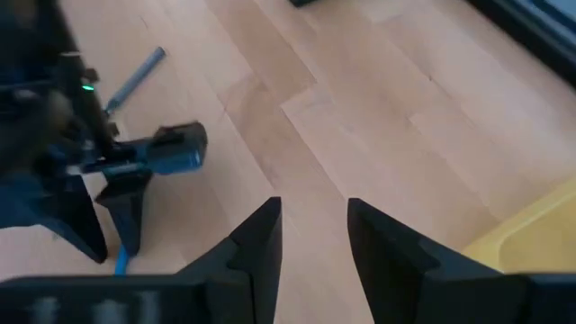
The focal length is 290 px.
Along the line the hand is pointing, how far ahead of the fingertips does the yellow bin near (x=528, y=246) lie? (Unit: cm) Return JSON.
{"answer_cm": 9.3}
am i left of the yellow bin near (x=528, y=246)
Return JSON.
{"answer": true}
